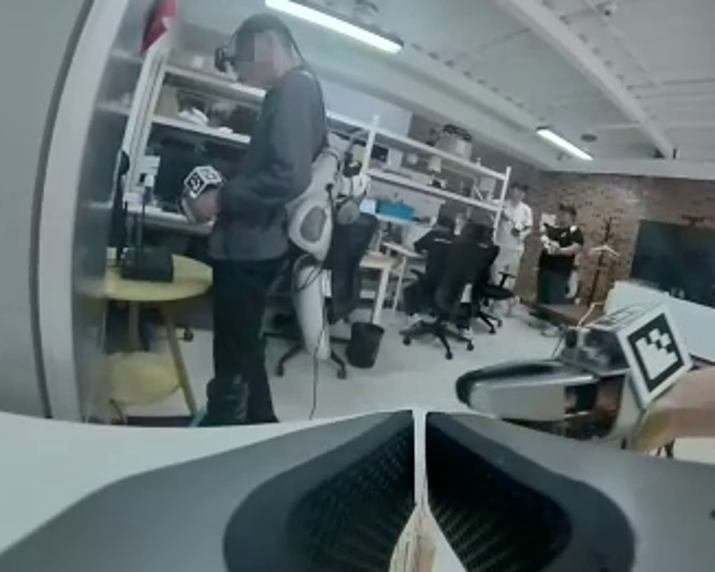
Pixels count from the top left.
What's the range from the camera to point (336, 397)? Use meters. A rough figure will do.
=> 1.92 m
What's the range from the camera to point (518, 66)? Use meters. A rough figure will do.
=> 2.70 m
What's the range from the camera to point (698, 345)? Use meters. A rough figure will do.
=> 1.09 m
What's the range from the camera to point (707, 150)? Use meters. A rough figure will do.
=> 2.60 m
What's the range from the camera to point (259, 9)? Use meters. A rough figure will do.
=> 2.65 m
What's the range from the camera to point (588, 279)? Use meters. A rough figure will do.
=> 3.99 m
